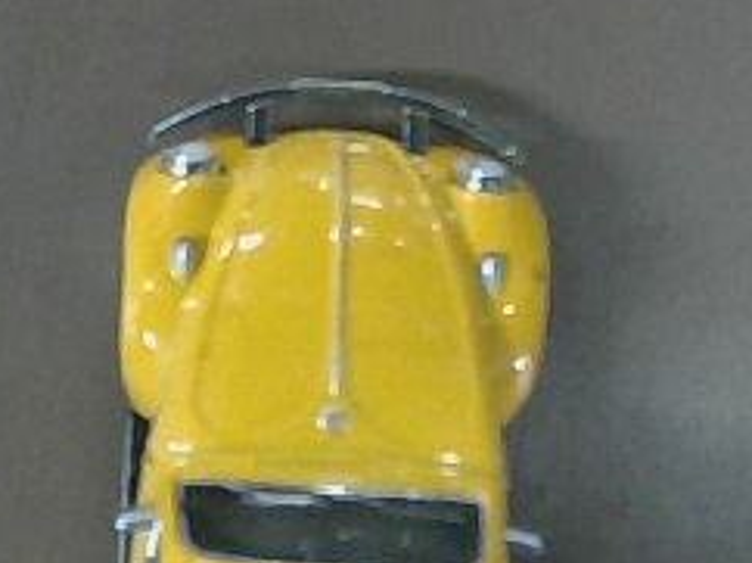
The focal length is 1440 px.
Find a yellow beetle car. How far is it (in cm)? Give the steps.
Pixel: (337, 237)
Opposite edges: (119, 522), (507, 527)
Apparent span = √((507 - 119)² + (527 - 522)²) = 388 px
Real span ≈ 4.0 cm
Depth = focal length · real span / apparent span = 1440 · 4.0 / 388 = 14.8 cm
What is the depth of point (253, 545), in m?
0.14
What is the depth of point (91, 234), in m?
0.18
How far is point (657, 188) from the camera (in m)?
0.18
